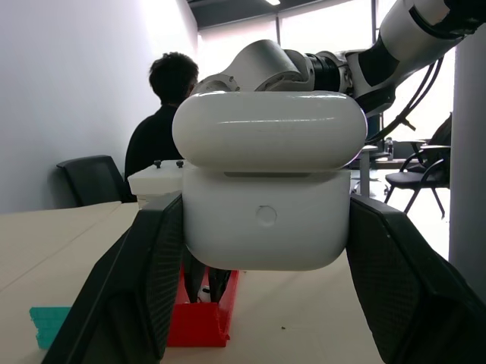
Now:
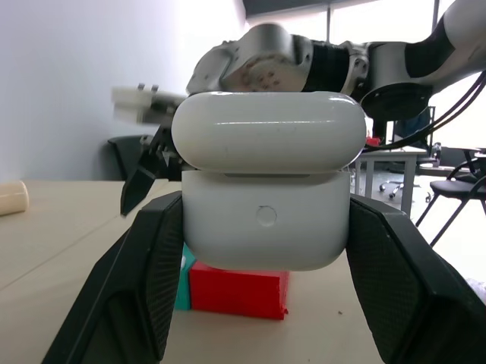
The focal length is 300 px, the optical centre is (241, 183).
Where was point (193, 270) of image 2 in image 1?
hidden
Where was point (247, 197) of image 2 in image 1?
moved
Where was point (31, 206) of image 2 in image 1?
out of view
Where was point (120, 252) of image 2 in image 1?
on the gripper
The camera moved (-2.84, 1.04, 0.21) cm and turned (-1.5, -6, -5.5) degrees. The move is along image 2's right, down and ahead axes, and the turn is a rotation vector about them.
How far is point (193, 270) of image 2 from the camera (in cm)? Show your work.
Match in image 1: hidden, so can't triangulate
Estimated depth ≈ 22.8 cm
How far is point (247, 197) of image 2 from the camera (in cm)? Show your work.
Match in image 1: it moved, so can't triangulate
Estimated depth ≈ 8.5 cm
